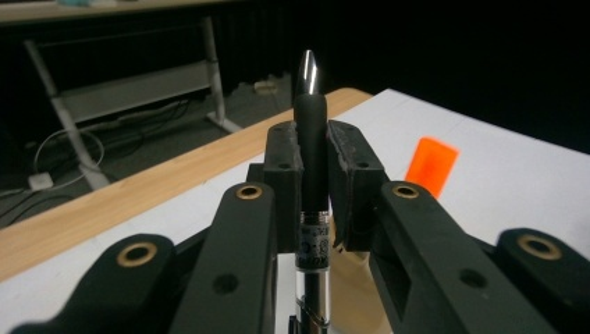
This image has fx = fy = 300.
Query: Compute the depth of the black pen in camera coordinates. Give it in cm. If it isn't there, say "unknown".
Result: about 10.7 centimetres
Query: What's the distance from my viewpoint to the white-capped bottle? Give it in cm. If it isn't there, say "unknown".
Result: unknown
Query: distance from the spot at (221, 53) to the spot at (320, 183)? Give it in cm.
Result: about 211.8 centimetres
